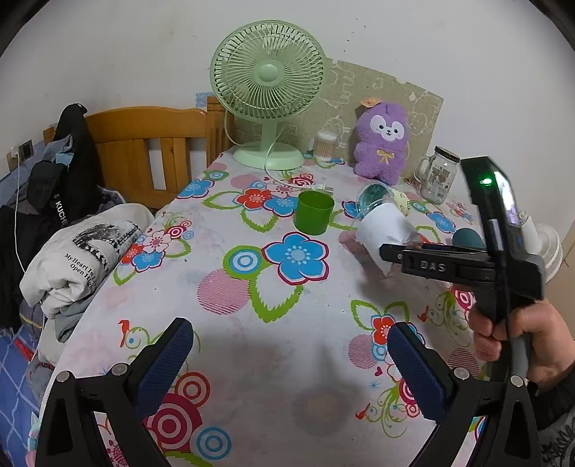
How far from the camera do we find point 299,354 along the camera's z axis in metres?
0.19

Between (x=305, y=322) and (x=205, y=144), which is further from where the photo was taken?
(x=205, y=144)

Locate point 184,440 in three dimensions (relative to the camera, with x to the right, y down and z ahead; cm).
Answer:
(-8.0, 15.4, 11.1)

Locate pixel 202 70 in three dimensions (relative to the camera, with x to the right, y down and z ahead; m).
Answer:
(-0.239, -0.469, 0.513)

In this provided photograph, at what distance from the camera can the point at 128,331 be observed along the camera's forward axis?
0.17 m

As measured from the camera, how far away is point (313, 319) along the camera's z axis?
225 millimetres

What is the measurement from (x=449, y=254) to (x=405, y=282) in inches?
5.39

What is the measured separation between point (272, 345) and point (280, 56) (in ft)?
1.45

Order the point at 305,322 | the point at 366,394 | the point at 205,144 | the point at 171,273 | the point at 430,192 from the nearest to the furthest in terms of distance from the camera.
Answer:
1. the point at 366,394
2. the point at 305,322
3. the point at 171,273
4. the point at 430,192
5. the point at 205,144

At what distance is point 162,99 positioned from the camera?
56.2cm

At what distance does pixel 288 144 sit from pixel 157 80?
47.1 cm

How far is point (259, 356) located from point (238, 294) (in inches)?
2.87

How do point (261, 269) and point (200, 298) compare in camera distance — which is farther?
point (261, 269)

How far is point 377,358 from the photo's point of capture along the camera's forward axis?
194 mm

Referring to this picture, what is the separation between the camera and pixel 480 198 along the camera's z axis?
0.433 feet

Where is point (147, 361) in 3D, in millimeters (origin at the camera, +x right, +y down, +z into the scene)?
(-53, 47, 67)

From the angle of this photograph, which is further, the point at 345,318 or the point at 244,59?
the point at 244,59

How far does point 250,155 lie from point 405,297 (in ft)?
1.42

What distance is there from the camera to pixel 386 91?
511 mm

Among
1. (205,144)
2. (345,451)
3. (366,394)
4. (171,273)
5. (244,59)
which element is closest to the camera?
(345,451)

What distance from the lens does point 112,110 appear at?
543mm

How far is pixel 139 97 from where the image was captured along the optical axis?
1.807 ft

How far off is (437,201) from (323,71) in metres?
0.42
